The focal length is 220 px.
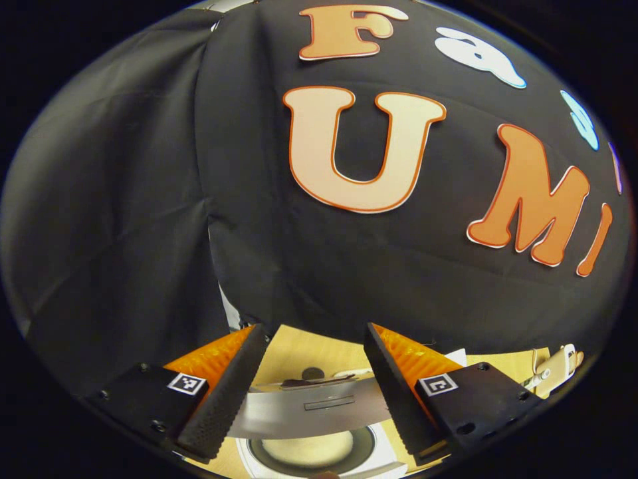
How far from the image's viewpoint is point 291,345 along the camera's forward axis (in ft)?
1.636

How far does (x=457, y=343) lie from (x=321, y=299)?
473 millimetres

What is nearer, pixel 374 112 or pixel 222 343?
pixel 222 343

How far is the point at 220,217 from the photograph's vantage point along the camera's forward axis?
2.055 ft

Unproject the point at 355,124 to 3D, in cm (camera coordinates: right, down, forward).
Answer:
(7.1, -25.2, 34.9)

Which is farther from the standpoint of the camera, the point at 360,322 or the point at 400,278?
the point at 360,322

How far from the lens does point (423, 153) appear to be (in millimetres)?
318

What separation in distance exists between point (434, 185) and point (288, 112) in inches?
14.24

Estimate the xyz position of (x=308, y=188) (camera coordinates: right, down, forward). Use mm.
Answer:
(-24, -130, 464)

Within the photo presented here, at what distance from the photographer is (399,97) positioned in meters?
0.281

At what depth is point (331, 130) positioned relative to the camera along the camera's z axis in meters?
0.376

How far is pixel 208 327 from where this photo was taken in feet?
2.439

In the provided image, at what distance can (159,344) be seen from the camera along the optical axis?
47.4 centimetres

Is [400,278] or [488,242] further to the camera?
[400,278]

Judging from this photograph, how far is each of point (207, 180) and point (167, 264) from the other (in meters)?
0.309

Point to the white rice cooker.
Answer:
(385, 447)

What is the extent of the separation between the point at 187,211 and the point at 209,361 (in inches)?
23.30

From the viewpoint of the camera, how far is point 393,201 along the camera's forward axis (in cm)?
38.7
